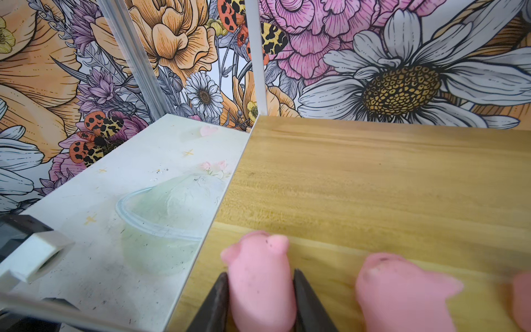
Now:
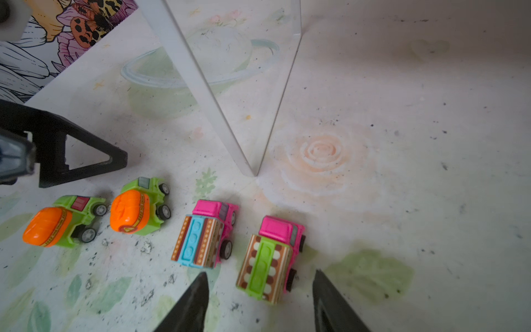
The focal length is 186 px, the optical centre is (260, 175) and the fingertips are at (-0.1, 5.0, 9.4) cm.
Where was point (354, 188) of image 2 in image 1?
out of view
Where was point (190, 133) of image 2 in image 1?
[181, 298]
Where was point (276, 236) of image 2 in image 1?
out of view
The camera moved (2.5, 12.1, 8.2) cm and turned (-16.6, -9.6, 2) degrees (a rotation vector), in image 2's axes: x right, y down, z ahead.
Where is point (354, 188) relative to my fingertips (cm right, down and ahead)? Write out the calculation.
In image 1: out of view, so can't triangulate
Depth by eye ≈ 14.4 cm
Right of the camera = (x - centre x) × depth / focal length = (354 - 260) × 14.4 / 186 = 7.3 cm
Down from the camera = (y - centre y) × depth / focal length = (188 - 175) × 14.4 / 186 = 1.0 cm
From the fingertips = (right, down, depth) - fingertips = (7.3, 1.0, 14.4) - (-0.1, 5.0, 9.4) = (7.4, -4.0, 5.0) cm
Between the fingers? no
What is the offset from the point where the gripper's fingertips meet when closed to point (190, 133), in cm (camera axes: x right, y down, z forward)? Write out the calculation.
In image 1: (181, 298)
Lens distortion: small, but non-square pixels can throw off triangulation
Depth by eye ≈ 21.3 cm
Right of the camera ≈ -8.0 cm
Down from the camera ≈ -4.5 cm
From the fingertips = (right, down, depth) - fingertips = (-8.0, -4.5, 21.3) - (-0.1, 5.0, 9.4) = (-7.9, -9.5, 11.9) cm
Between the fingers? no
